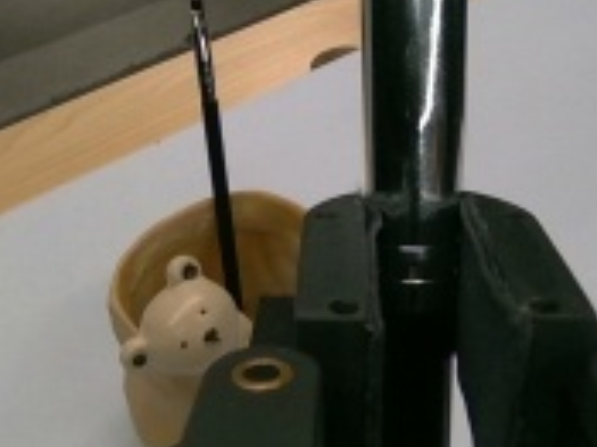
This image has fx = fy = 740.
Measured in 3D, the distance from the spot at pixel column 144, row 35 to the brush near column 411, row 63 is 1.644 metres.
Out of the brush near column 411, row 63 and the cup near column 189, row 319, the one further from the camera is the cup.
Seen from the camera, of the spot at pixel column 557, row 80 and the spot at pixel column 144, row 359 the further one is the spot at pixel column 557, row 80.
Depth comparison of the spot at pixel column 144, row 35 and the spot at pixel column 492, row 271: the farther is the spot at pixel column 144, row 35.
